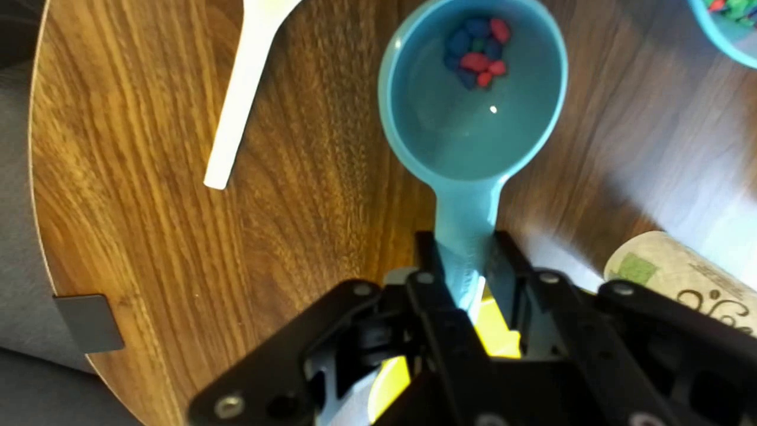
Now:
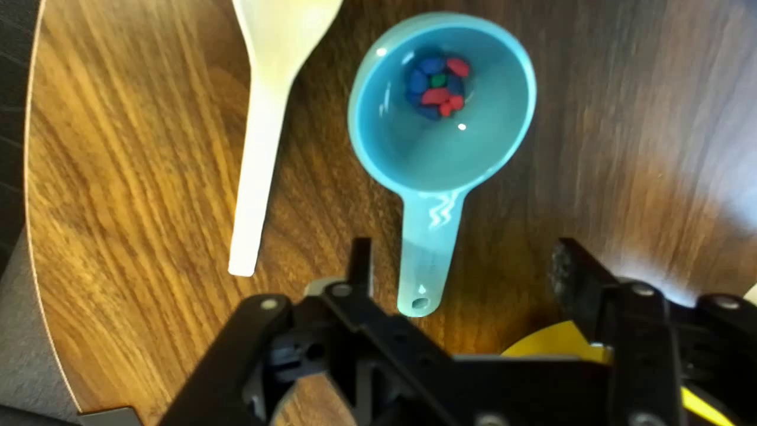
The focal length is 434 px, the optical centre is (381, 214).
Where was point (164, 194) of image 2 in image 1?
[155, 109]
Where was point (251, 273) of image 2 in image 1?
[222, 187]
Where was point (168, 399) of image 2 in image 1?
[137, 291]
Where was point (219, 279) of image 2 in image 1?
[195, 189]
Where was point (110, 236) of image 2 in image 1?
[103, 139]
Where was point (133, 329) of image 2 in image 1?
[113, 225]
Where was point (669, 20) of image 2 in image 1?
[576, 23]
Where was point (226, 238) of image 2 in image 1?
[205, 154]
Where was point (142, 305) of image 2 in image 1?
[124, 204]
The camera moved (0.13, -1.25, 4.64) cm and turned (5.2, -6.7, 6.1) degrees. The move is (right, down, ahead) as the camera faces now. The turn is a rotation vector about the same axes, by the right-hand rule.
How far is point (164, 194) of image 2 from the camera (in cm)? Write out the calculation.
In image 1: (155, 109)
Lens distortion: small
Without the rotation = (155, 109) rotated by (-5.2, 6.7, -6.1) degrees = (212, 174)
Parallax in x = 212 − 164 = 48 px
Pixels from centre = 212 − 381 = -169 px
Depth = (focal length × move right − pixels from centre × move ahead) / parallax = (434 × 0.13 − (-169) × 4.64) / 48 = (56.42 − (-784.16)) / 48 = 840.58 / 48 = 17.5 cm
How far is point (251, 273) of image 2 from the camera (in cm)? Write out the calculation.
In image 1: (222, 187)
Lens distortion: small
Without the rotation = (222, 187) rotated by (-5.2, 6.7, -6.1) degrees = (278, 240)
Parallax in y = 240 − 273 = -33 px
Pixels from centre = 240 − 214 = 26 px
Depth = (focal length × move down − pixels from centre × move ahead) / parallax = (434 × (-1.25) − 26 × 4.64) / (-33) = (-542.5 − 120.64) / (-33) = -663.14 / (-33) = 20.1 cm
